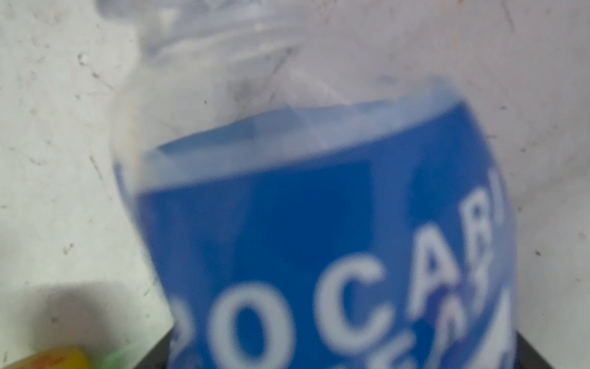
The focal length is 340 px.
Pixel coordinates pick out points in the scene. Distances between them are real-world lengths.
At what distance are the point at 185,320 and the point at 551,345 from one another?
99 mm

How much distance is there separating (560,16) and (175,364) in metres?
0.108

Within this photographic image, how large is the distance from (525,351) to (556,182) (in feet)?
0.129

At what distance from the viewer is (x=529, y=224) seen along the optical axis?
8.7 centimetres

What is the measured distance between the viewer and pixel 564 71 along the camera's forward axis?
2.90 inches

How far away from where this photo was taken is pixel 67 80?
0.308ft

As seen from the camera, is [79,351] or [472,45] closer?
[472,45]

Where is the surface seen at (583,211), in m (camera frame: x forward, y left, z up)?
(0.084, -0.077, -0.007)

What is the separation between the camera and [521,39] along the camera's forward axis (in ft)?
0.240

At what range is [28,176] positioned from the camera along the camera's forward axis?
0.105m

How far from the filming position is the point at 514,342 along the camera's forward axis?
0.077m

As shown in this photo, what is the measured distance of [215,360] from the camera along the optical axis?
0.215 feet

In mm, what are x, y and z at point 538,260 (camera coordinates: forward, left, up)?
(90, -67, -19)

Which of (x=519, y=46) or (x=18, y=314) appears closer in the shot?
(x=519, y=46)

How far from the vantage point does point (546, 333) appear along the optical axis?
0.096m

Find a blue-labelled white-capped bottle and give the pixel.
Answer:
[319, 233]

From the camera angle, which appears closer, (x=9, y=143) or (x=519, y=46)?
(x=519, y=46)
